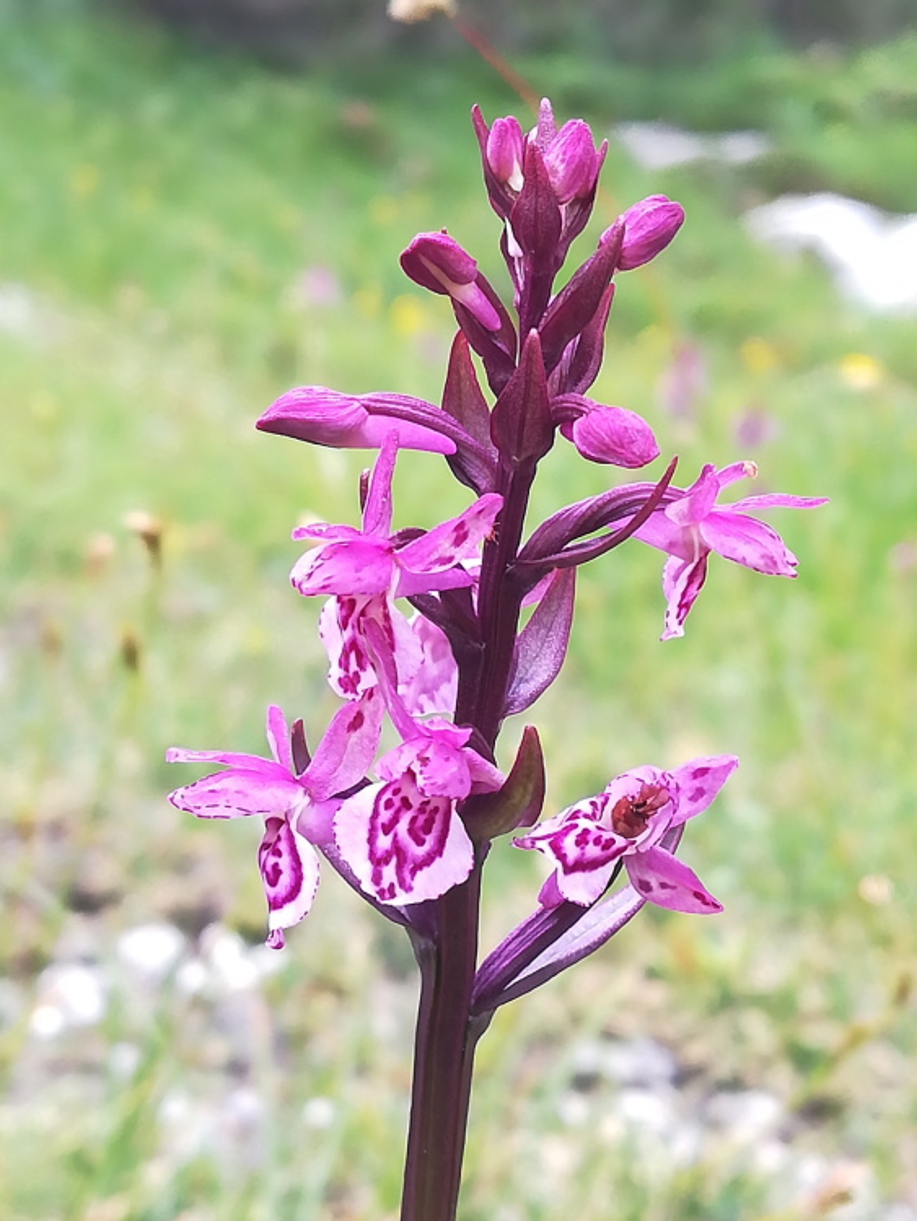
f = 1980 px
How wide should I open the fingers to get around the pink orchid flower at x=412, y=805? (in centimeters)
1.2 cm
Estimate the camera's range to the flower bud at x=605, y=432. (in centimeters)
16.6 cm
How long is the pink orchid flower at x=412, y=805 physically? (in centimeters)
2.2 cm
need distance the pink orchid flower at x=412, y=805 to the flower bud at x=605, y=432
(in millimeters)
35 mm
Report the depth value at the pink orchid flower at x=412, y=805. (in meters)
0.165 m
